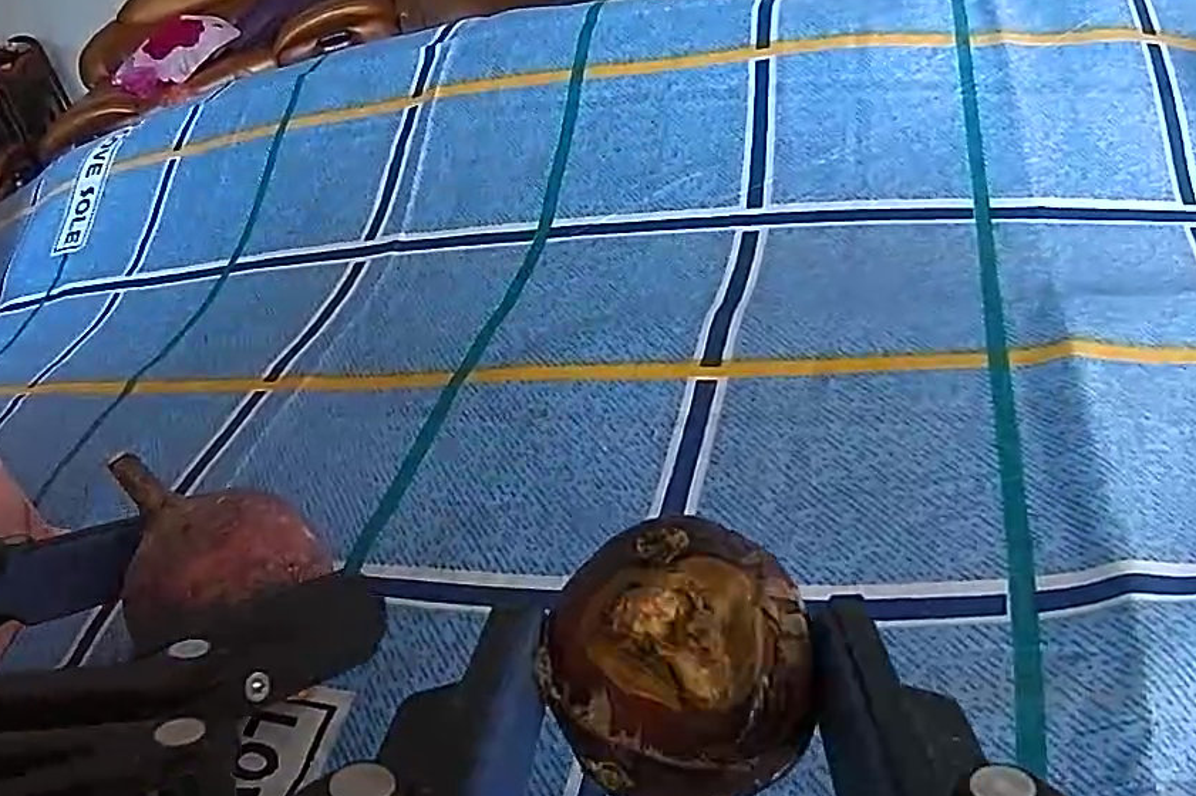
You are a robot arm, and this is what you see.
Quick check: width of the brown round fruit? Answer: 35 millimeters
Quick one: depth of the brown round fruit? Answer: 105 millimeters
